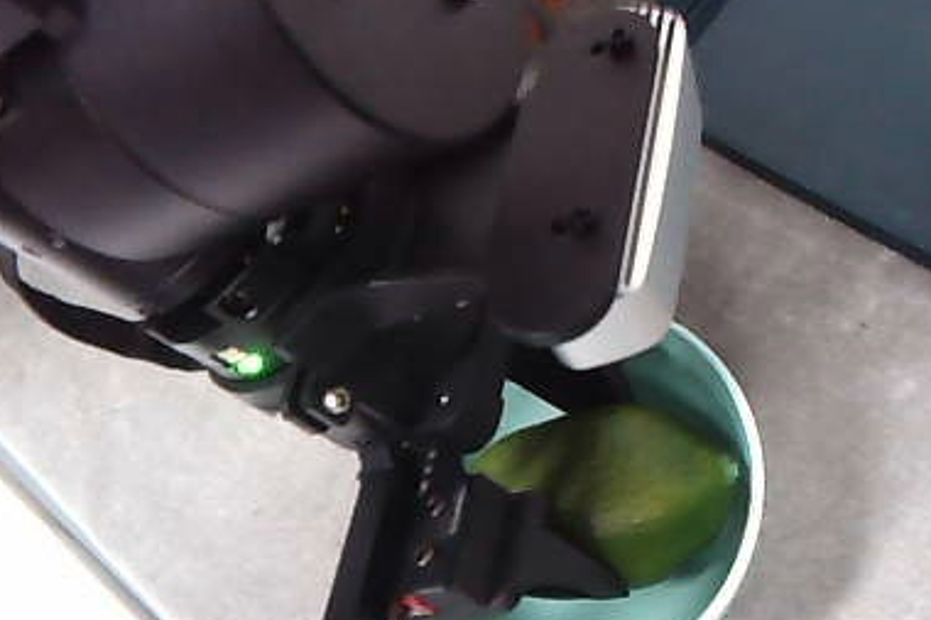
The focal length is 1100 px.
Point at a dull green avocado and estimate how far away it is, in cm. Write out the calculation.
Pixel: (638, 488)
Opposite edges: (550, 422), (709, 541)
Apparent size = √((709 - 550)² + (541 - 422)²) = 199 px
Real size ≈ 5.8 cm
Depth = focal length × real size / apparent size = 1100 × 5.8 / 199 = 32.1 cm
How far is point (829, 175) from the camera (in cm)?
37.8
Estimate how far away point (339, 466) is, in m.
0.40
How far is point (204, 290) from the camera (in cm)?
19.2
